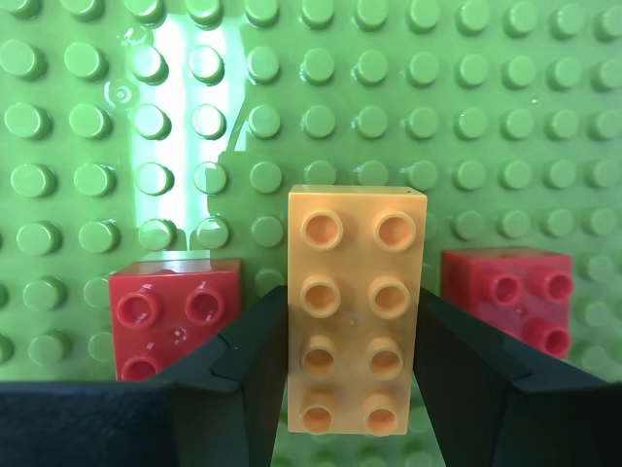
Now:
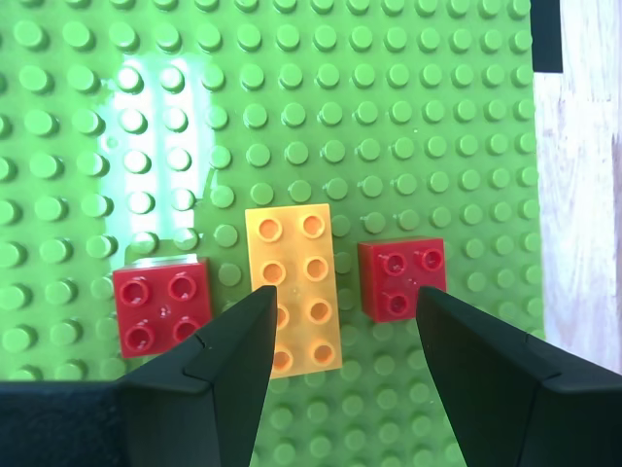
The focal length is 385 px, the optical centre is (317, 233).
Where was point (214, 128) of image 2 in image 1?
[259, 81]
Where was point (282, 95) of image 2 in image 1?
[356, 38]
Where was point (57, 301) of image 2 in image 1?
[39, 306]
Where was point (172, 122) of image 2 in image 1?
[202, 68]
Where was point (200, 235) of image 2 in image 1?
[233, 229]
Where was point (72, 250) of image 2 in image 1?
[61, 238]
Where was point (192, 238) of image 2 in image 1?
[222, 232]
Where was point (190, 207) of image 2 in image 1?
[221, 190]
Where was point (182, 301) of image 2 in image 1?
[203, 324]
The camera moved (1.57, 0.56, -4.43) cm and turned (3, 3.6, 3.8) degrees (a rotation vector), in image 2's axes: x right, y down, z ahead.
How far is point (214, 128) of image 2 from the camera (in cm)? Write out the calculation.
In image 1: (259, 81)
Lens distortion: small
Corrected for the turn = (259, 81) rotated by (-3, -3.6, -3.8) degrees = (226, 107)
Shift in y = 107 - 128 = -21 px
Pixels from centre = 107 - 233 = -126 px
Depth = (focal length * move down - pixels from centre * move ahead) / shift = (385 * 0.56 - (-126) * (-4.43)) / (-21) = (215.6 - 558.18) / (-21) = -342.58 / (-21) = 16.3 cm
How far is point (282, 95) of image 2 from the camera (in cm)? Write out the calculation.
In image 1: (356, 38)
Lens distortion: small
Corrected for the turn = (356, 38) rotated by (-3, -3.6, -3.8) degrees = (319, 62)
Shift in x = 319 - 282 = 37 px
Pixels from centre = 319 - 317 = 2 px
Depth = (focal length * move right - pixels from centre * move ahead) / shift = (385 * 1.57 - 2 * (-4.43)) / 37 = (604.45 - (-8.86)) / 37 = 613.31 / 37 = 16.6 cm
